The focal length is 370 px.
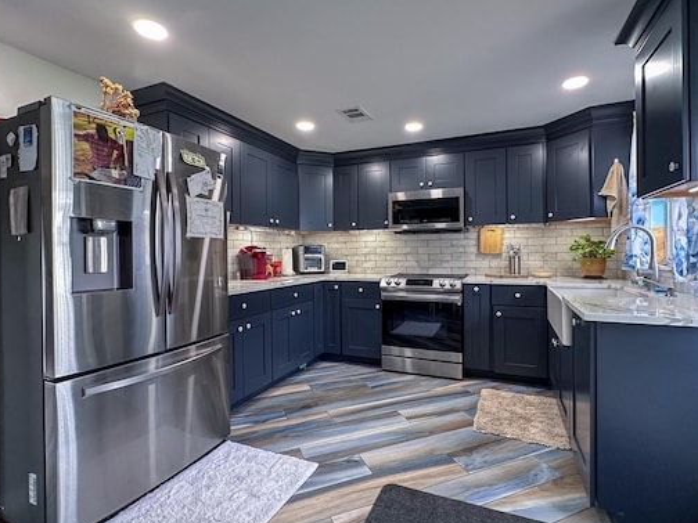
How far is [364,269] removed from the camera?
15.0ft

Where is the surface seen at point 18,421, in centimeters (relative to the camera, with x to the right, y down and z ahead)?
(-140, 68, 162)

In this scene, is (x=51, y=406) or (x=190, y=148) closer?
(x=51, y=406)

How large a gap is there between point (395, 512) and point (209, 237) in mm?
1723

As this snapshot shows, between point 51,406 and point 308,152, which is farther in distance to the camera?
point 308,152

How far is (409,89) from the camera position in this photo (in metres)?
2.59

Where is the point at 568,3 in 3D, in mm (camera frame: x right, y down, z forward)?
(1041, -1224, 1667)

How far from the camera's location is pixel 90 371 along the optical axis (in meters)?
1.61

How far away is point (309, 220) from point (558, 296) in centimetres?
274

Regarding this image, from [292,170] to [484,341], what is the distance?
2689mm

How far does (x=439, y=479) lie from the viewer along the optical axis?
1.96 metres

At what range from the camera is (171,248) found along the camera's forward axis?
6.30 feet

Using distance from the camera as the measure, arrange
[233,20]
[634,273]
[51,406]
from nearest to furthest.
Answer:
1. [51,406]
2. [233,20]
3. [634,273]

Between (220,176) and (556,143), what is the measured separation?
9.76ft

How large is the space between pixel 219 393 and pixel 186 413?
26 cm

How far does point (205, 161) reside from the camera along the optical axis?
84.4 inches

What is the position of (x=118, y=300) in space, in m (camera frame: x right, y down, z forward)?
(-1.04, 0.18, 1.69)

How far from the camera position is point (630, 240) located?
2671mm

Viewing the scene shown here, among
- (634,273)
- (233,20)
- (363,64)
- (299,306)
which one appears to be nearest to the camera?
(233,20)

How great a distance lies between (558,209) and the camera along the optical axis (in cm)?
332

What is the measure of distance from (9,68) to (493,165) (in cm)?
370

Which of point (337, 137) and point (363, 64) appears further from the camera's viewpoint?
point (337, 137)

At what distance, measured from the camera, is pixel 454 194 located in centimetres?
373
